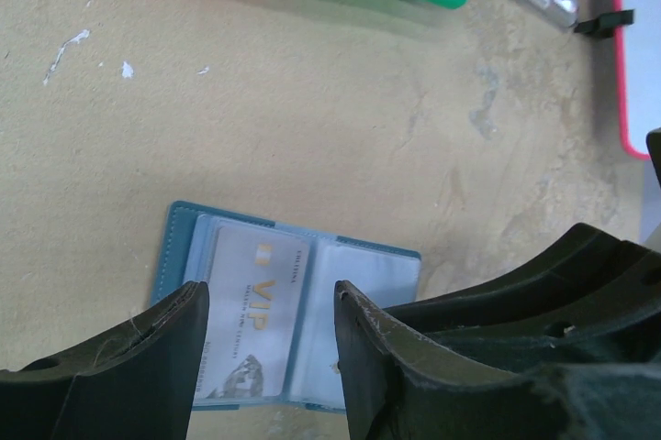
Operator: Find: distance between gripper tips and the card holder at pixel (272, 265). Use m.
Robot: 0.06m.
